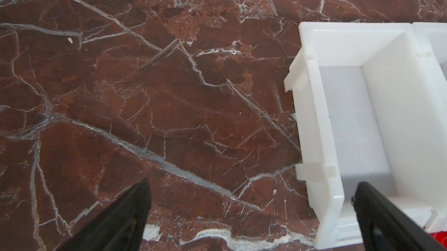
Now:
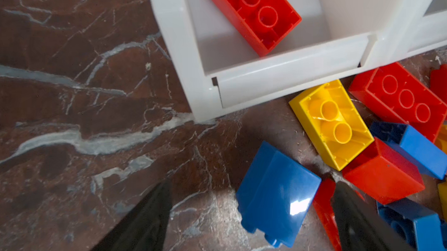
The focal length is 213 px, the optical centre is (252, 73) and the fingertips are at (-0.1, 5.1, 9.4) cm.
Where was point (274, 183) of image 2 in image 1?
out of view
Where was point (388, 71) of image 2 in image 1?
[446, 234]
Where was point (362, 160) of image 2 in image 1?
out of view
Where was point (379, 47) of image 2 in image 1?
[440, 220]
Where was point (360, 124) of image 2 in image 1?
out of view
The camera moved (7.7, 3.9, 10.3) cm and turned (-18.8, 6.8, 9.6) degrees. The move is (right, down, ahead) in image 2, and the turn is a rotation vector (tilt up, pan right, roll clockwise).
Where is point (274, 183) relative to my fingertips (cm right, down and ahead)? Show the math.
Match in image 1: out of view, so can't triangulate
Depth by eye ≈ 11.8 cm
Right of the camera ≈ 1.3 cm
Down from the camera ≈ 5.7 cm
From the fingertips = (right, down, depth) − fingertips = (1.3, 5.7, 11.8) − (-0.1, 5.1, 9.4) = (1.4, 0.6, 2.4) cm
If I closed now, would that point be between the fingertips? no
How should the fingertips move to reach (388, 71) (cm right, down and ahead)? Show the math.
Match in image 1: (446, 234)
Lens distortion: small, but non-square pixels can throw off triangulation
Depth by eye ≈ 15.1 cm
Right of the camera = (x − centre x) × depth ÷ focal length = (388 − 252) × 15.1 ÷ 213 = 9.6 cm
Down from the camera = (y − centre y) × depth ÷ focal length = (71 − 73) × 15.1 ÷ 213 = -0.1 cm
From the fingertips = (right, down, depth) − fingertips = (9.6, -0.1, 15.1) − (-0.1, 5.1, 9.4) = (9.7, -5.2, 5.7) cm
If I closed now, would that point be between the fingertips? no
